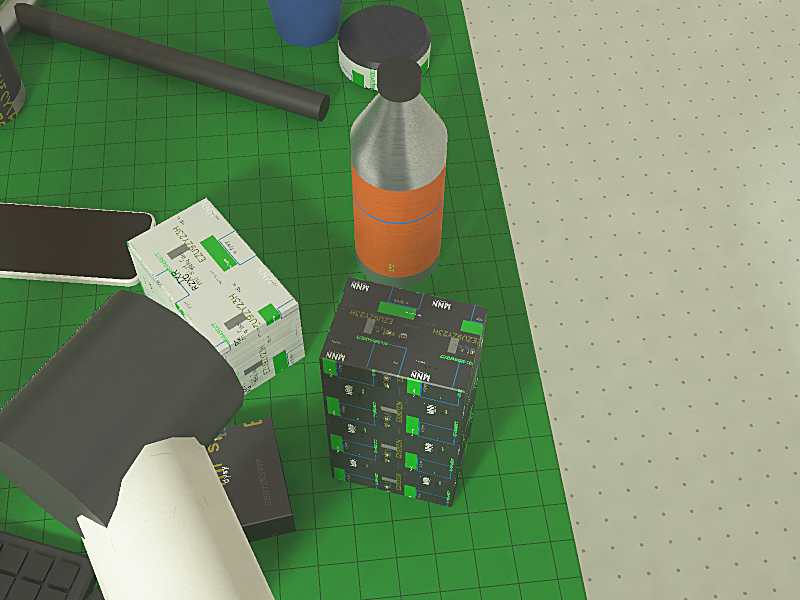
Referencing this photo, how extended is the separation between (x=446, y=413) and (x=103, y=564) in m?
0.335

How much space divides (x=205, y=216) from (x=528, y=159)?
105.2cm

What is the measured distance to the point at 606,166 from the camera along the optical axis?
177.5 cm

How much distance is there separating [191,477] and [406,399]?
1.027 ft

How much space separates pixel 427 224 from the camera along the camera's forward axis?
2.654 feet

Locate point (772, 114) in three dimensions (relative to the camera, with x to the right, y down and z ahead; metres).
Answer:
(0.638, -0.318, 1.843)

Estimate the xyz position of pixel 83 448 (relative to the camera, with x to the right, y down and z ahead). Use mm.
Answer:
(-97, 45, 329)

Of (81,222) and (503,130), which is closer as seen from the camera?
(81,222)

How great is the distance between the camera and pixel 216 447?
0.752m

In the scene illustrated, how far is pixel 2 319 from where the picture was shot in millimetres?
846

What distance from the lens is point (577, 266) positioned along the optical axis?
5.451 feet

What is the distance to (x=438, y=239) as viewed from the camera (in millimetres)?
846

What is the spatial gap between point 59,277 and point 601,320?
3.091ft

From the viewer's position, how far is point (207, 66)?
968mm

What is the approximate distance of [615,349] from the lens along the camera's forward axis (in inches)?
62.14

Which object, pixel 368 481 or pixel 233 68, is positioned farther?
pixel 233 68

